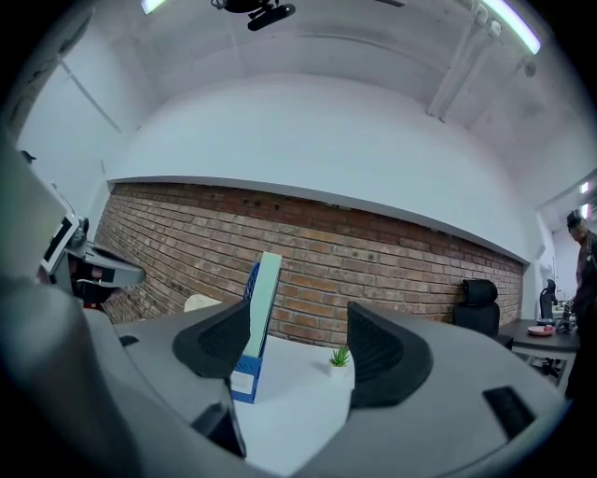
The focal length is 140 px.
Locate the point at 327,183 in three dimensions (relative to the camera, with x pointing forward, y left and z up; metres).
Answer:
(0.613, -0.130, 0.238)

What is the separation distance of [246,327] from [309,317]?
606mm

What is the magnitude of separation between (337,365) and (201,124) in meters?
1.58

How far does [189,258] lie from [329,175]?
86.4cm

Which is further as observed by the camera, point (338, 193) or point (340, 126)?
point (340, 126)

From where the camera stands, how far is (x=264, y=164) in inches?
25.54

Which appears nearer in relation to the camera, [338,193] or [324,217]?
[338,193]

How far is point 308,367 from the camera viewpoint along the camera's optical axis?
0.41 metres

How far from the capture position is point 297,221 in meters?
0.72

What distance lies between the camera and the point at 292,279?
2.103 feet

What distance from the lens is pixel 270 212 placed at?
73.5 centimetres

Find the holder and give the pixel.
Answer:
[244,373]

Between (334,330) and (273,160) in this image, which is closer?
(334,330)

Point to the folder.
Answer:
[264,296]

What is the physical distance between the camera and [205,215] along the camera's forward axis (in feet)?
2.46

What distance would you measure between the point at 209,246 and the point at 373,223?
895 millimetres

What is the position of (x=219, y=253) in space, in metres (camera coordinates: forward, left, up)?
(0.681, 0.417, -0.093)

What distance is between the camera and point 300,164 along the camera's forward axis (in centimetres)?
64.2

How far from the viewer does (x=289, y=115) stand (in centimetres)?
75.0
